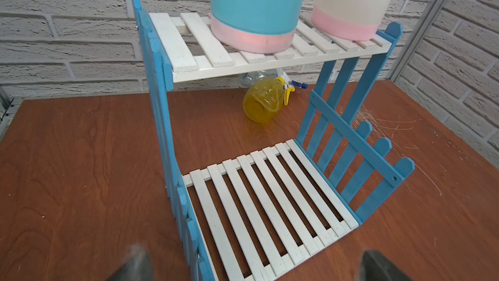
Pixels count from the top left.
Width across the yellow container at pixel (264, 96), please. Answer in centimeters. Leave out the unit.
11.8
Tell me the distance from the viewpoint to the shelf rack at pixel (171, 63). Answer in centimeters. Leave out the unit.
17.0
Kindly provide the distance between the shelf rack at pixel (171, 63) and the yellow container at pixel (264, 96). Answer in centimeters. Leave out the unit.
37.9
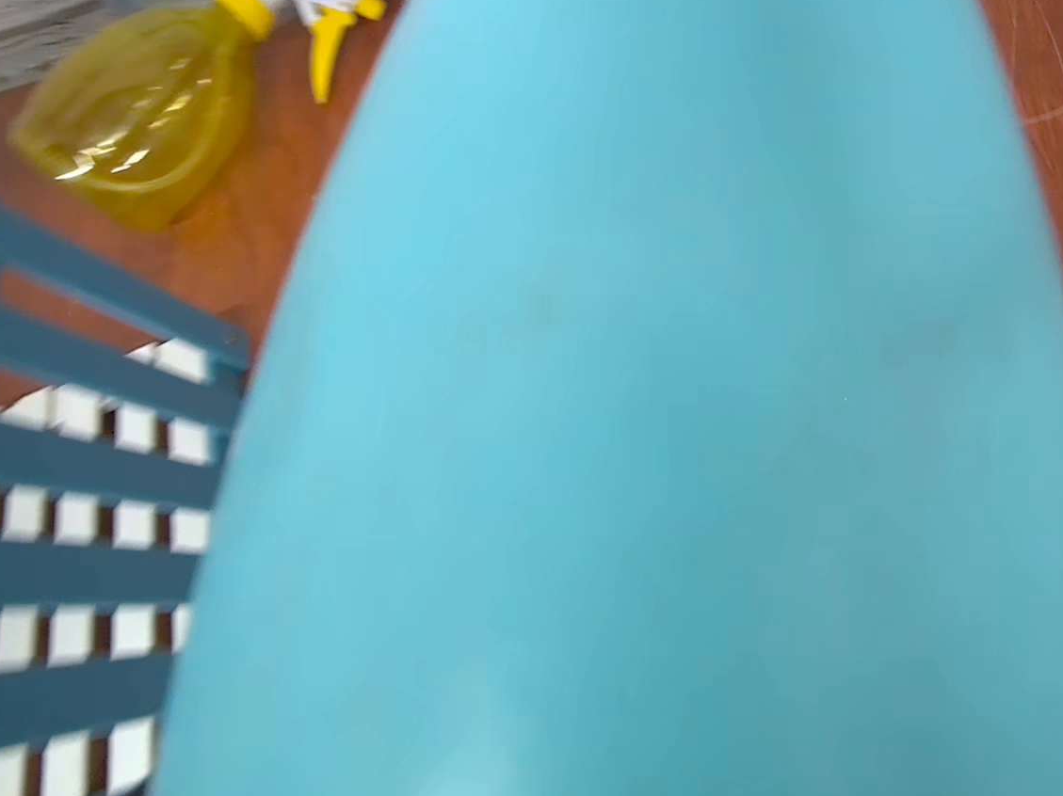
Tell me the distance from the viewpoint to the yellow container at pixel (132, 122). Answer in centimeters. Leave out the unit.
35.5
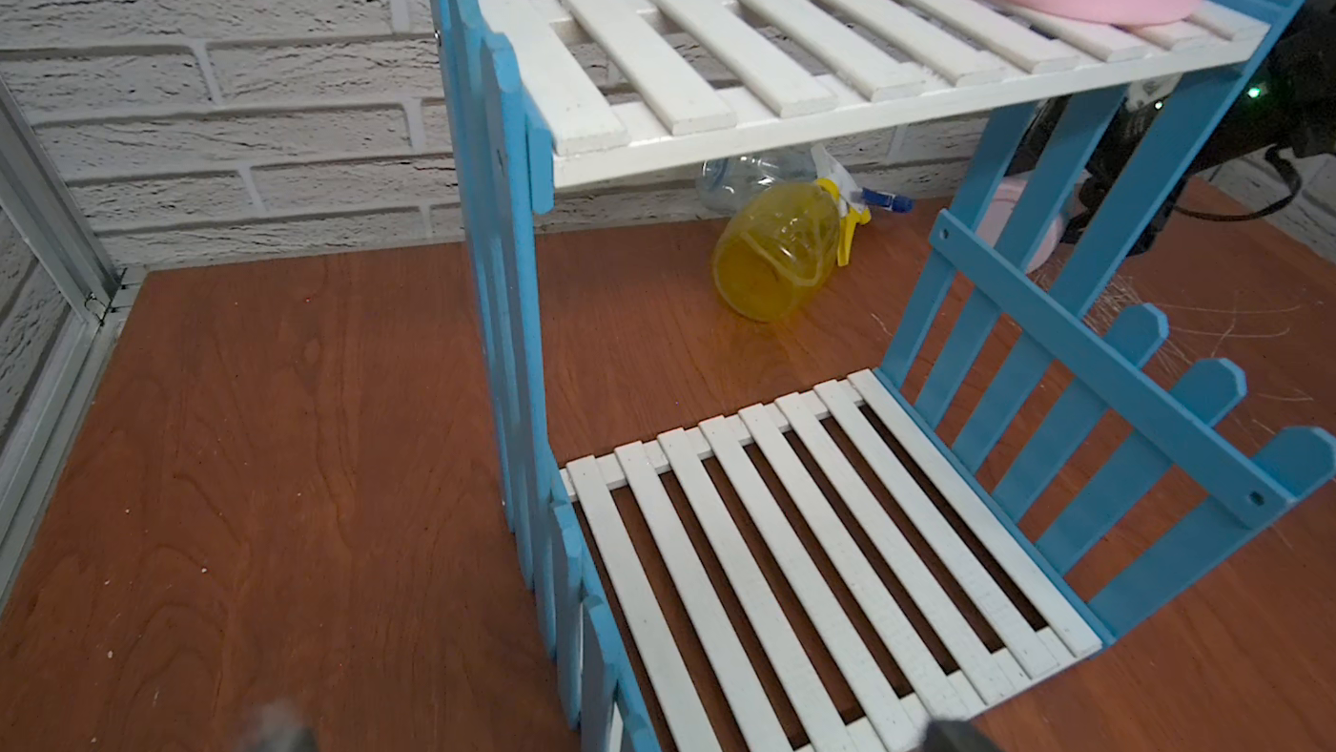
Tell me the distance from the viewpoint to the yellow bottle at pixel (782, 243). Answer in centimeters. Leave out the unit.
51.1
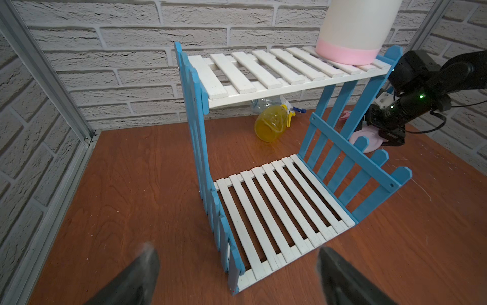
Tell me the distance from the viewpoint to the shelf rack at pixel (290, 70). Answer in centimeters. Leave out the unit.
20.7
